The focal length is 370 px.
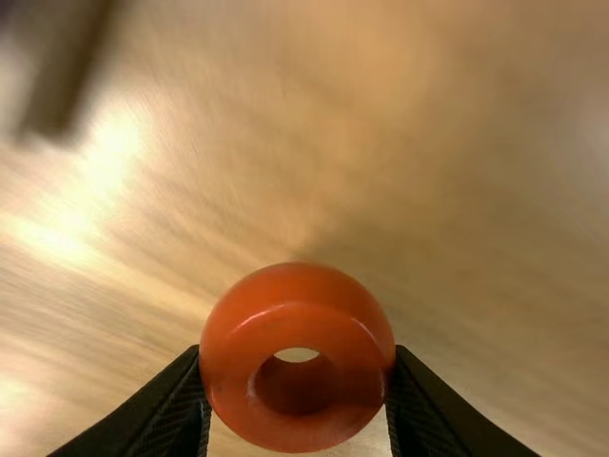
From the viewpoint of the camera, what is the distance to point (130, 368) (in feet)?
0.430

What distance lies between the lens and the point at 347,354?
0.271 ft

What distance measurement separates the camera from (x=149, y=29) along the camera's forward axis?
0.351 feet

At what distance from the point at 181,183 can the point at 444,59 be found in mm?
90

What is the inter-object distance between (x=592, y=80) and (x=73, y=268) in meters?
0.178

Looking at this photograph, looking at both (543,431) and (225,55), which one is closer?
(225,55)

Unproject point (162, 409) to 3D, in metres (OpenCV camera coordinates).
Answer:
(-0.024, 0.031, 0.064)

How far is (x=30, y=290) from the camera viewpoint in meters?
0.123

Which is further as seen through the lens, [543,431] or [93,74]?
[543,431]

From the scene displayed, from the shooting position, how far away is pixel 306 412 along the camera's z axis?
0.089m

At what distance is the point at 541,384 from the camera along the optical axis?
0.458 ft

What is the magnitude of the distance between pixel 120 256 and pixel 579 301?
16.2 centimetres

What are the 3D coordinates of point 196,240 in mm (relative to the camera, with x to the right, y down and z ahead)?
(-33, 3, 122)

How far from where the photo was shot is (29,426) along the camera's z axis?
0.134 m

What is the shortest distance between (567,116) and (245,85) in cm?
10.3

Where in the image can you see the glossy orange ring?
[293,308]

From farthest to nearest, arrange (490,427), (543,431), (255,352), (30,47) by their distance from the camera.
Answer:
(543,431) → (30,47) → (255,352) → (490,427)

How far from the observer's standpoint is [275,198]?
120mm
